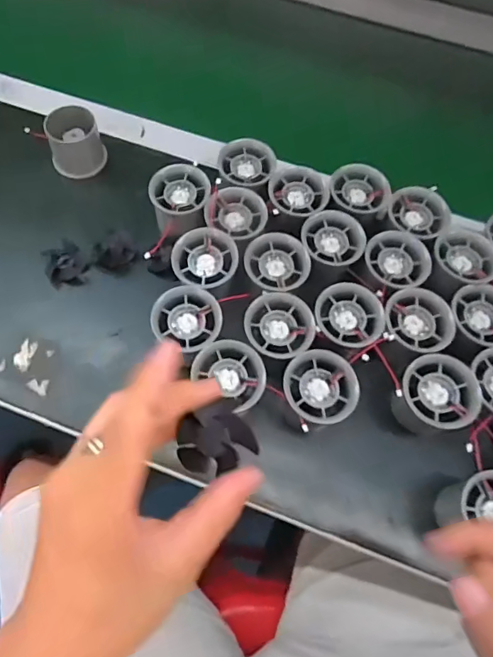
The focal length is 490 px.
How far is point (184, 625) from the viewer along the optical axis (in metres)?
0.527

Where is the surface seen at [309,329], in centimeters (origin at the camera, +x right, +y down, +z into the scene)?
(5.1, 0.0, 40.5)

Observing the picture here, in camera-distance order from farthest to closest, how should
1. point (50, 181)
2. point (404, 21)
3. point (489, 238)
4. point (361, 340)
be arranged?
point (404, 21), point (50, 181), point (489, 238), point (361, 340)

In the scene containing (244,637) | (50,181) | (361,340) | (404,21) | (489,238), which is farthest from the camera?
(404,21)

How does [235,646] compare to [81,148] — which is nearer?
[81,148]

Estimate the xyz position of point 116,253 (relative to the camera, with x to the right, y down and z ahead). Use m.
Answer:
(-0.122, -0.071, 0.448)

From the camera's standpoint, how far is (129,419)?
200 millimetres

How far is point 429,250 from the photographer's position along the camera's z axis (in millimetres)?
439

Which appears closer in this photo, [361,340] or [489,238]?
[361,340]

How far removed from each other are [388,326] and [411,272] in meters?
0.067

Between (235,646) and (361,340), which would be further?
(235,646)

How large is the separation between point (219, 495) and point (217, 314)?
0.609ft

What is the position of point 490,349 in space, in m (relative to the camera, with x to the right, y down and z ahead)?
(0.193, 0.015, 0.407)

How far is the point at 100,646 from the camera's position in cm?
22.2

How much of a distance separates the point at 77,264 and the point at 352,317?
0.256 m

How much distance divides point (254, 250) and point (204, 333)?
8.8 centimetres

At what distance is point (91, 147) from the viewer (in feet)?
1.569

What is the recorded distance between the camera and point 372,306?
419mm

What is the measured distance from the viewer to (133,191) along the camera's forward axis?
50.4cm

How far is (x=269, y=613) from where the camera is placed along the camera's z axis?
0.613 m

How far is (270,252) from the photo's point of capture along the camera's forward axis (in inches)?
16.96

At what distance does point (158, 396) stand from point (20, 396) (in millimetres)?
256

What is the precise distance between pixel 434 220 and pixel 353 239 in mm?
87
